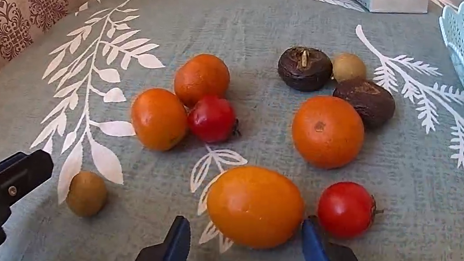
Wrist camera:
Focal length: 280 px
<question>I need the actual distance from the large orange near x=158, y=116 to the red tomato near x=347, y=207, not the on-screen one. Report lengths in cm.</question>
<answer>Around 11.3 cm, point to point.</answer>
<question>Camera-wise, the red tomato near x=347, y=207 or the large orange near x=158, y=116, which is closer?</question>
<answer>The nearer one is the red tomato.</answer>
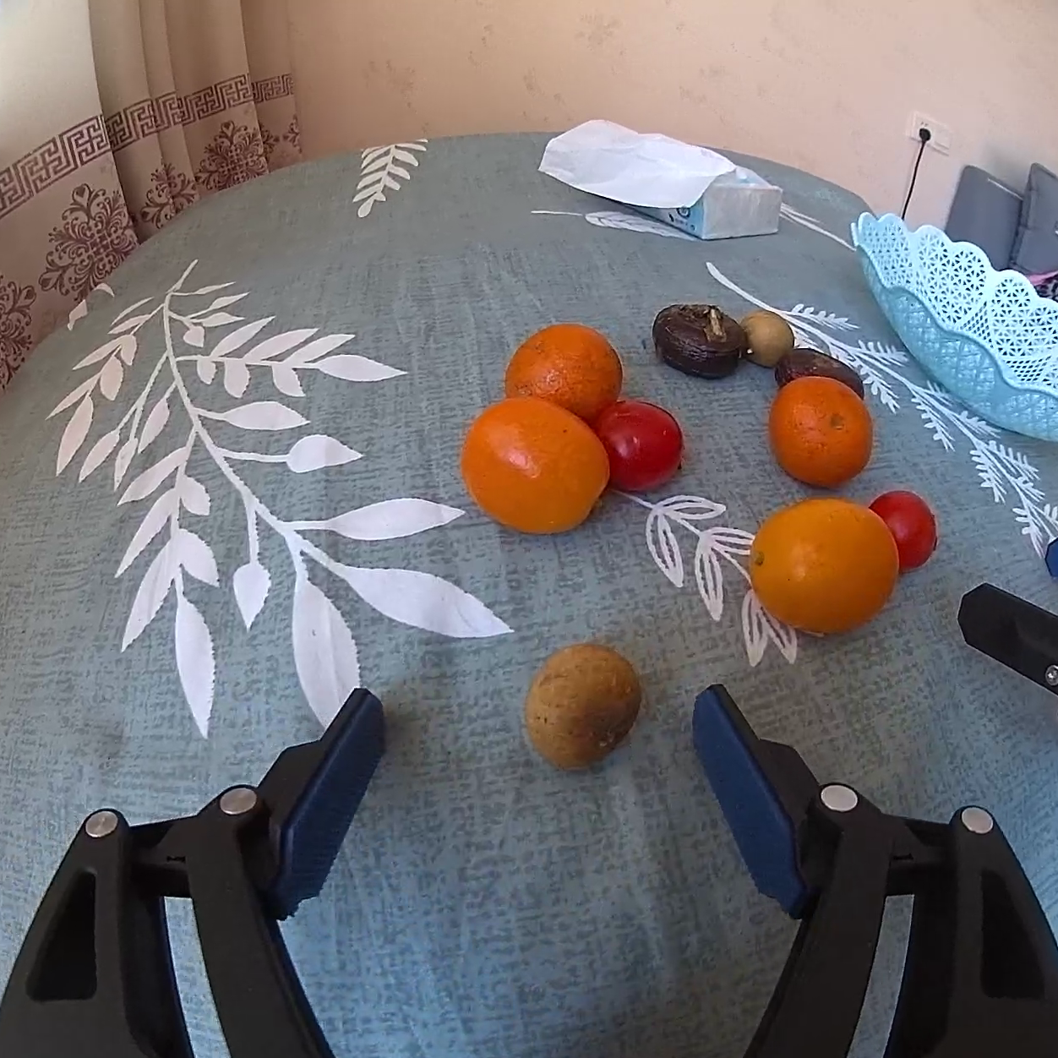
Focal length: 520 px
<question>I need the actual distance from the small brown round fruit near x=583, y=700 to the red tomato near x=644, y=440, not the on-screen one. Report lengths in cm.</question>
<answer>Around 8.1 cm, point to point.</answer>
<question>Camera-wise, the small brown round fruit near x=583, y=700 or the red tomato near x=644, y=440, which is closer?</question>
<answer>The nearer one is the small brown round fruit.</answer>
